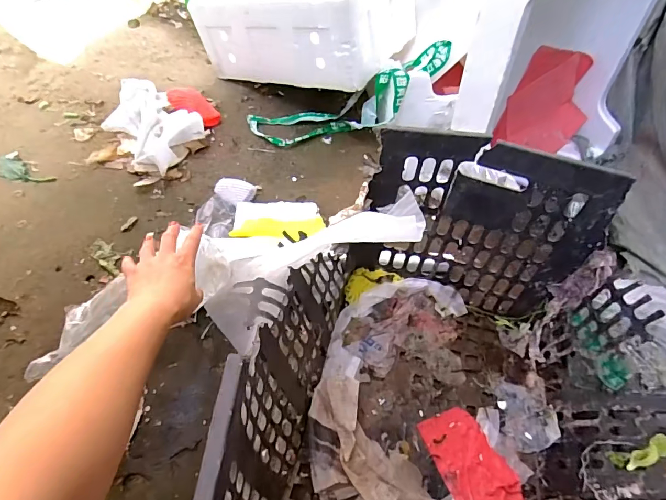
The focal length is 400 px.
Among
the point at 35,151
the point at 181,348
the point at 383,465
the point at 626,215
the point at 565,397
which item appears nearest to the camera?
the point at 383,465

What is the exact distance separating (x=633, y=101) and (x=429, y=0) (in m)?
0.65

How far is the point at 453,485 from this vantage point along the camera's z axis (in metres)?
0.60

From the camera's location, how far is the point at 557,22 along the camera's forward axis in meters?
1.03

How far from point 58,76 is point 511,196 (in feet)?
4.56

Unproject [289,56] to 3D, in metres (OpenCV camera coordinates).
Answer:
(-0.122, -0.538, 1.104)

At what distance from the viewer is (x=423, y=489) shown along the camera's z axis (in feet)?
1.91

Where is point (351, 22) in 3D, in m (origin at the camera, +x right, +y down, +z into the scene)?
(0.042, -0.531, 0.925)

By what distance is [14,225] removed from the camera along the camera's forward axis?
2.841 ft

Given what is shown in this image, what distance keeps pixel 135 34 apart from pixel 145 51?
13.3cm

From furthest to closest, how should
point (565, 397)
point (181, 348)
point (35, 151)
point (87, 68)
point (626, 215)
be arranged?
point (87, 68), point (35, 151), point (626, 215), point (181, 348), point (565, 397)

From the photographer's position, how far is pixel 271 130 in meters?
1.13

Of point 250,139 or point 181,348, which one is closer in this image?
point 181,348

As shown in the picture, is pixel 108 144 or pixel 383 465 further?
pixel 108 144

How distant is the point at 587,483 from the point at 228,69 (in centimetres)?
131.8

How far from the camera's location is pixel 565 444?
60.8 centimetres

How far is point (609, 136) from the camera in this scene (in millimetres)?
1038

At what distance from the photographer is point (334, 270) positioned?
0.72m

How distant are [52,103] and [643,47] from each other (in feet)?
5.46

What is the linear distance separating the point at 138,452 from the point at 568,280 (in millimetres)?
744

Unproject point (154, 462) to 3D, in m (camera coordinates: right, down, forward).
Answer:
(-0.276, 0.327, 0.612)

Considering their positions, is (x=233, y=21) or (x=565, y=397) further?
(x=233, y=21)

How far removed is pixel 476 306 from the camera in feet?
2.60
